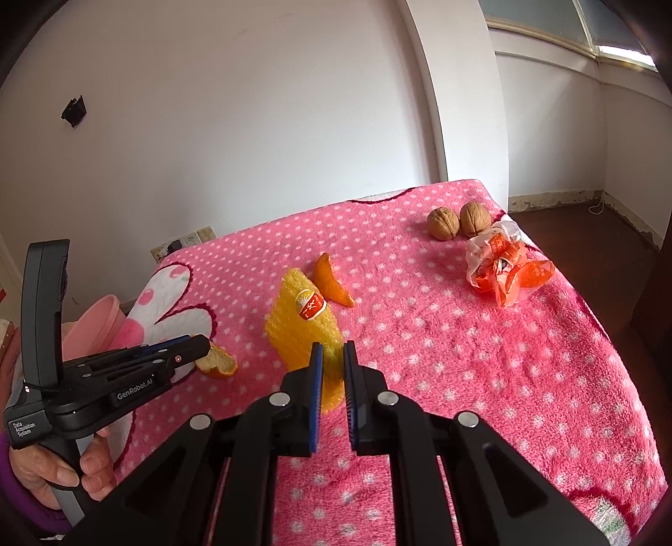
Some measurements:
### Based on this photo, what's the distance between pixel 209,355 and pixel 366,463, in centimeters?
About 14.4 centimeters apart.

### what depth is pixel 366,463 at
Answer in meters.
It's about 0.112 meters away.

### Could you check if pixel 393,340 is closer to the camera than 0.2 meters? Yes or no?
Yes

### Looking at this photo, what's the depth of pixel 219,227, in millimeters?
That's 1042 millimeters.

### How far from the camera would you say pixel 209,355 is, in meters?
Pixel 209,355 sits about 0.187 meters away.

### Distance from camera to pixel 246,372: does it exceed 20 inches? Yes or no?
No

